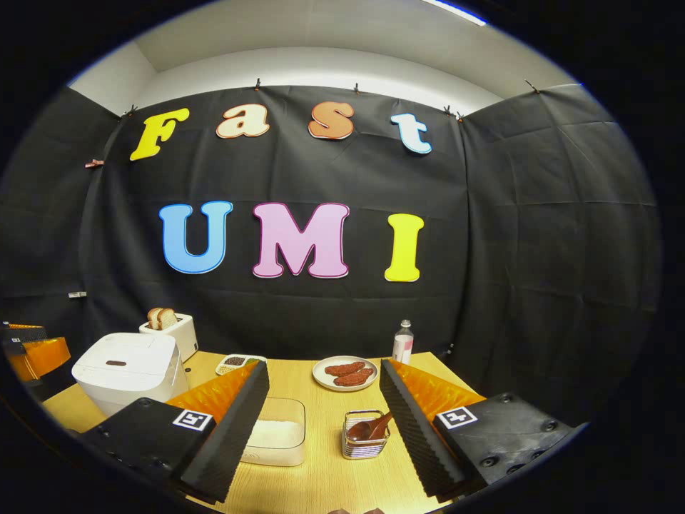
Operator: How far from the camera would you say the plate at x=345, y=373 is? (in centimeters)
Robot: 61.7cm
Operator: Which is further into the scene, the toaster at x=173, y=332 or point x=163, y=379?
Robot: The toaster at x=173, y=332
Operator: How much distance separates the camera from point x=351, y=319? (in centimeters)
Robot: 85.9cm
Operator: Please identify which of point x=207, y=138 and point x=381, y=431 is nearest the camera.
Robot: Point x=381, y=431
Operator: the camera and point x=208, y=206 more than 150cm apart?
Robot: No
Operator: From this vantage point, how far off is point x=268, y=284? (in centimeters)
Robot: 80.2cm
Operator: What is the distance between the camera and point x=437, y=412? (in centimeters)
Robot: 7.1cm
